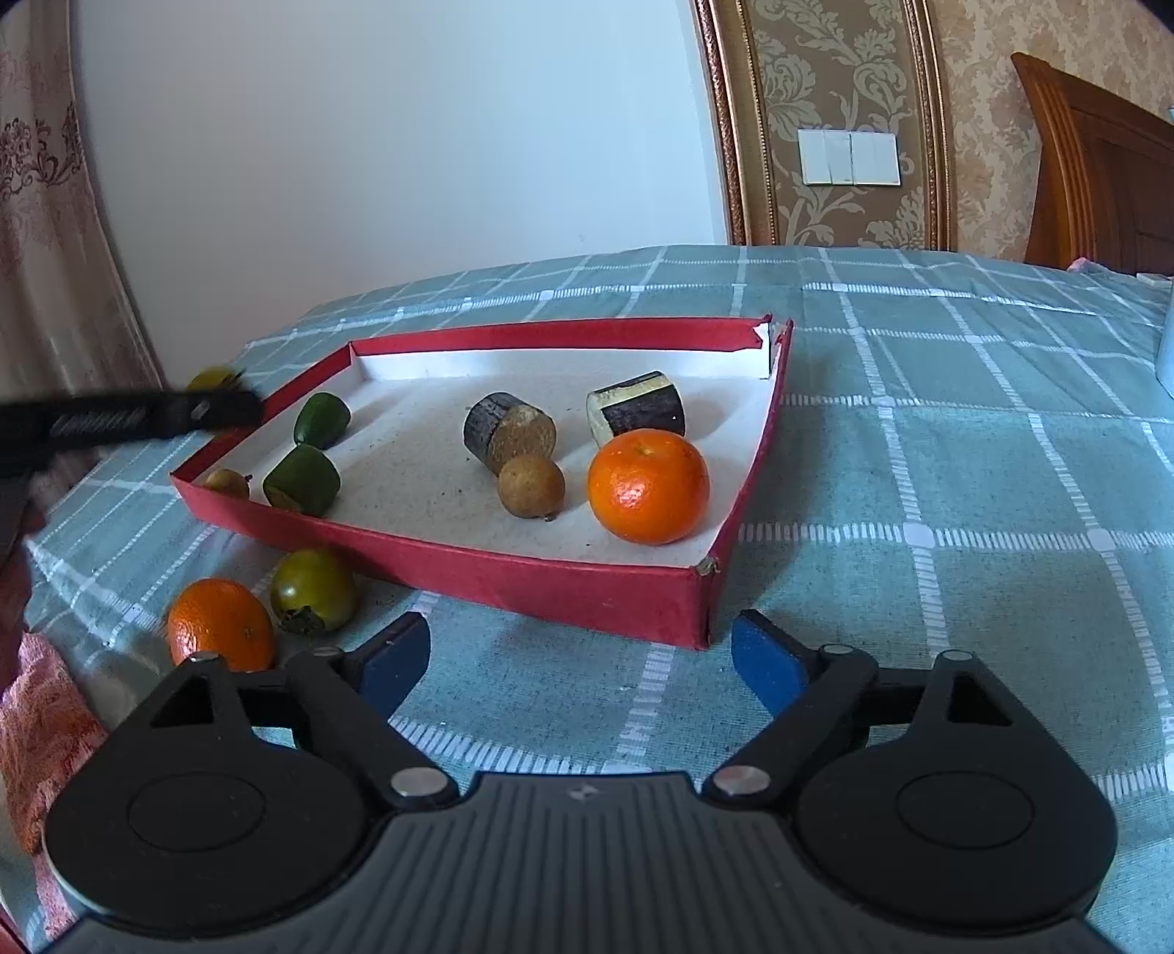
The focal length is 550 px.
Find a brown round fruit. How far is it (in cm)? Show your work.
Pixel: (532, 488)
Opposite edges: (497, 486), (565, 486)
Apparent size = 565 - 497 = 68 px
Actual size ≈ 2.7 cm
Depth = focal length · actual size / apparent size = 550 · 2.7 / 68 = 21.8 cm
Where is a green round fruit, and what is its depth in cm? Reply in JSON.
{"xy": [312, 594], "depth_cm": 18.0}
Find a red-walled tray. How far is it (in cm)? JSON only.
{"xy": [417, 514], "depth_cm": 24.5}
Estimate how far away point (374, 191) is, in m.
0.809
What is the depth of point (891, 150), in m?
0.648
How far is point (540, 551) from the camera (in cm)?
21.2
